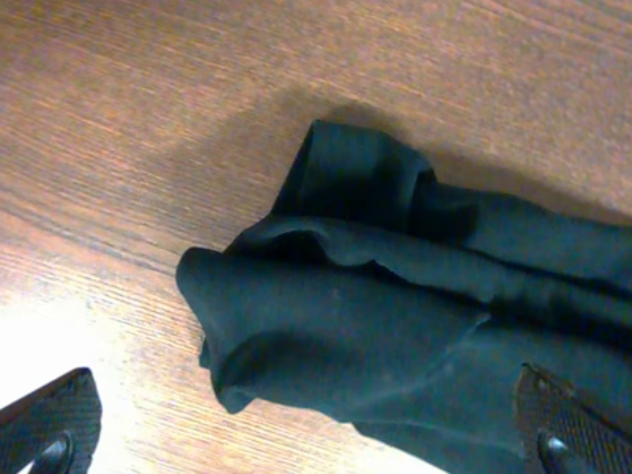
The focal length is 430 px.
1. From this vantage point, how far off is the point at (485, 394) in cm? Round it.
The point at (485, 394) has a depth from the camera of 20 cm.
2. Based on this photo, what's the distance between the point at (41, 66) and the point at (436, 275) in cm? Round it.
Between the point at (41, 66) and the point at (436, 275), the distance is 21 cm.
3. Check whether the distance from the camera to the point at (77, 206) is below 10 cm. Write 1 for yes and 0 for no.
0
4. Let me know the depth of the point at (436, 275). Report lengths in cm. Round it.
The point at (436, 275) appears at a camera distance of 20 cm.
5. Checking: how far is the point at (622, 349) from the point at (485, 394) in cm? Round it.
The vector from the point at (622, 349) to the point at (485, 394) has a length of 7 cm.
